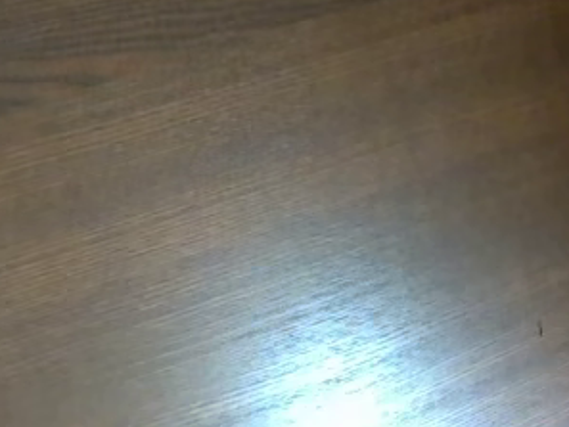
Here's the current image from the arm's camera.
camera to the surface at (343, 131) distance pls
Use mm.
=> 353
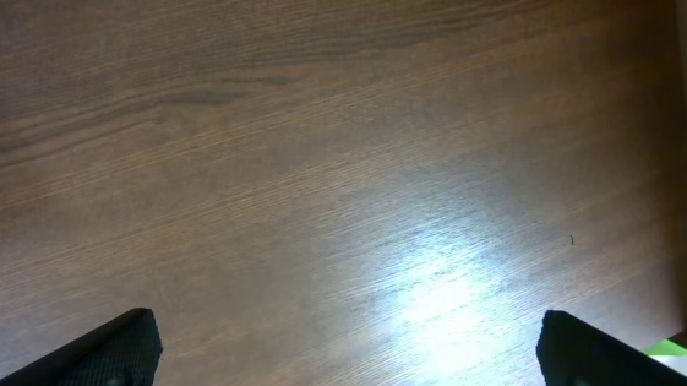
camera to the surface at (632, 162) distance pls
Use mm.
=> 393
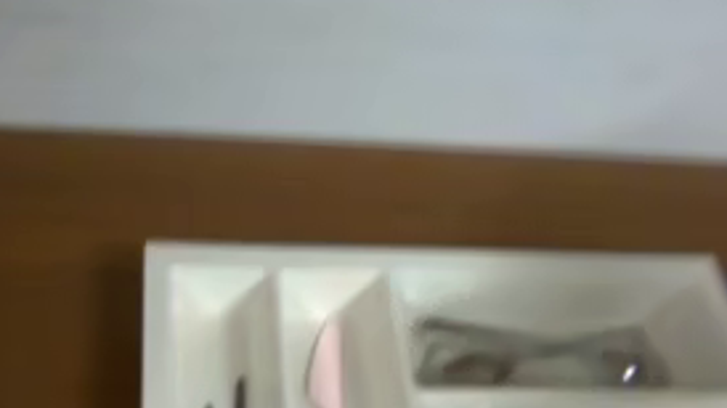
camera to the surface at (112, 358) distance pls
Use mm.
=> 586
